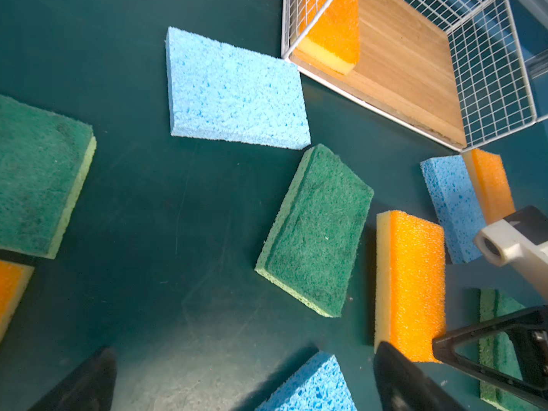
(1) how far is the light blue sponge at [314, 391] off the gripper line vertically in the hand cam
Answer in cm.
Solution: down by 9.9
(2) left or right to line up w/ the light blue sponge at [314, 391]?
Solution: right
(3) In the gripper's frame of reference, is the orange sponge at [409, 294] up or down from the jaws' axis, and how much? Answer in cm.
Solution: down by 7.5
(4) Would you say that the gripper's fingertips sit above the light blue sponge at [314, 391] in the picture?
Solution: yes
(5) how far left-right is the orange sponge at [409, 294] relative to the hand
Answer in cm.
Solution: right by 13.5
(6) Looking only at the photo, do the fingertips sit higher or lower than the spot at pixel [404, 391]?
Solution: higher
